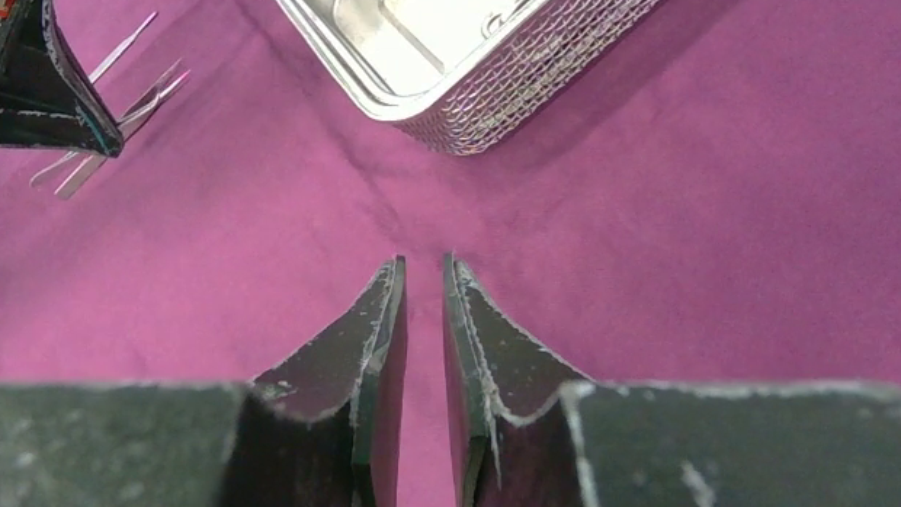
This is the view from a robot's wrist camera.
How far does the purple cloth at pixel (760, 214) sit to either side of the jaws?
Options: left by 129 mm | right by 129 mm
right by 129 mm
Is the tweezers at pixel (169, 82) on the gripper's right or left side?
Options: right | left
left
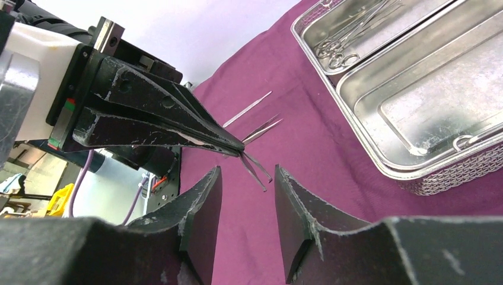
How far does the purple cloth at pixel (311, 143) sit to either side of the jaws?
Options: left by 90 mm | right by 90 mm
right by 90 mm
